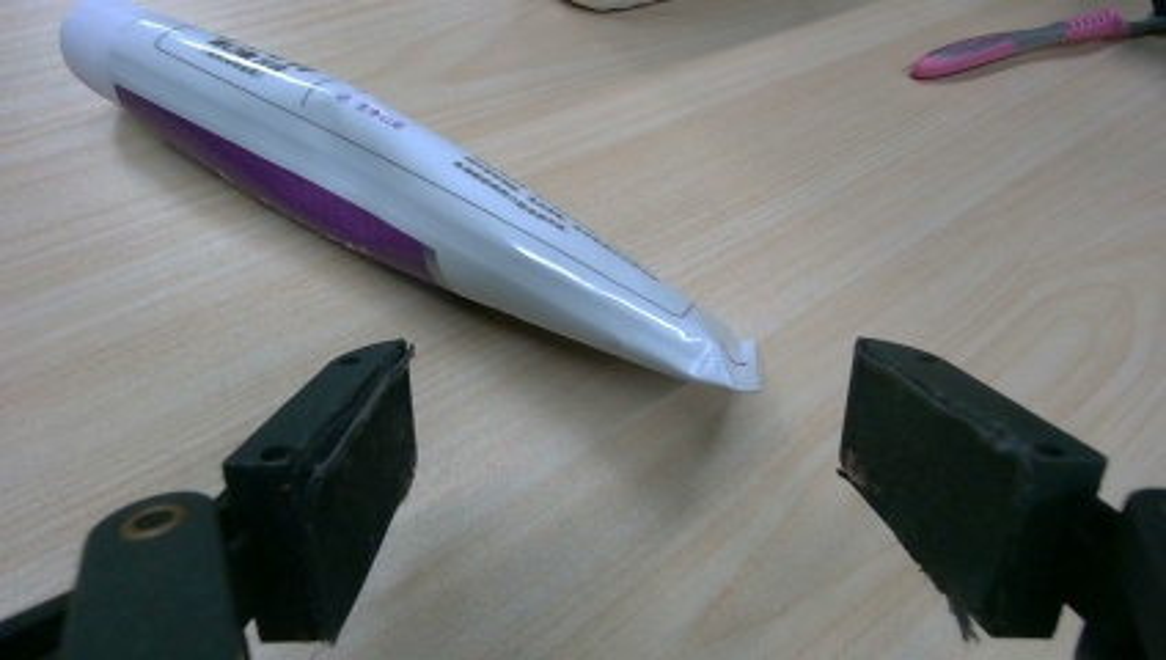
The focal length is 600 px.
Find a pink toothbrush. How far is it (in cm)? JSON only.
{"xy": [1087, 31], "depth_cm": 26.4}
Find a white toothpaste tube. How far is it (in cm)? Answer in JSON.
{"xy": [276, 125], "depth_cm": 14.6}
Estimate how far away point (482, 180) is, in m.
0.136
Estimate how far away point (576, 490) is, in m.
0.129
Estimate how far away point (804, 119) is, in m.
0.214
